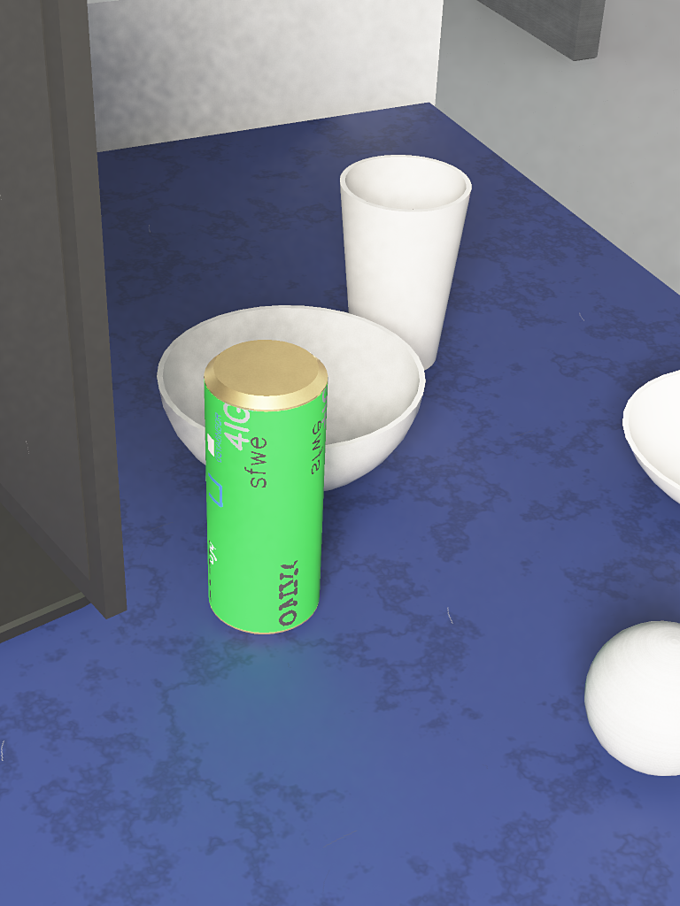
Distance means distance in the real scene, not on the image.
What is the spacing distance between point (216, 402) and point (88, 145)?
0.230 m

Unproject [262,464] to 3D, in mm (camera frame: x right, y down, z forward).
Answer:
(-33, 5, 611)

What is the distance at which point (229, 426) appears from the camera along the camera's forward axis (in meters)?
0.604

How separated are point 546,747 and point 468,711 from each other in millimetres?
38

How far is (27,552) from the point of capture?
0.700 m

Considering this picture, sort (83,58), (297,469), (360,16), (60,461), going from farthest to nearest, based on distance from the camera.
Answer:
(360,16) > (297,469) > (60,461) > (83,58)

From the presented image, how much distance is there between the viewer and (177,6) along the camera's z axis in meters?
1.077

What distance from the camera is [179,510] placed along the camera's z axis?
747mm

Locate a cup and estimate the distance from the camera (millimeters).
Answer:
[403, 243], 798 millimeters

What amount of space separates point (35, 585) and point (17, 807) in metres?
0.126

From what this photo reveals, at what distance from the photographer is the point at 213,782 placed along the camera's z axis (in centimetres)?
60.0

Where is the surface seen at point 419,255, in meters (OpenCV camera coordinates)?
(0.044, -0.111, 0.804)

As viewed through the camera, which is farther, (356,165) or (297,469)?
(356,165)

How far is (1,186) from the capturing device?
42.3 cm

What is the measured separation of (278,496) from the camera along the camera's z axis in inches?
24.48

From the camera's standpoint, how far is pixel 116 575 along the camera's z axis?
0.468m

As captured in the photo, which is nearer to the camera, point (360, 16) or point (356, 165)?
point (356, 165)

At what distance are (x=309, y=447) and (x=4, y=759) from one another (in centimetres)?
18.4
